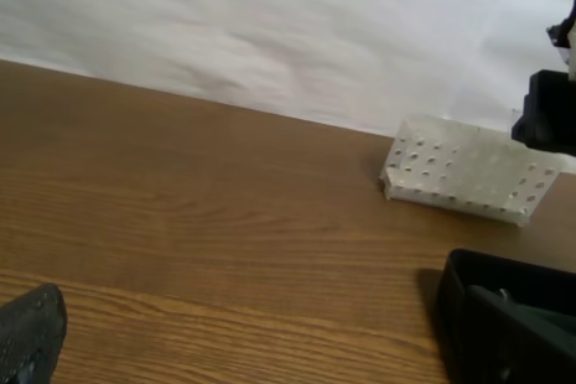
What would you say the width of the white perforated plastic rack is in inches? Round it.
I'd say 4 inches.

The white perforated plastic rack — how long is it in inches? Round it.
7 inches, roughly.

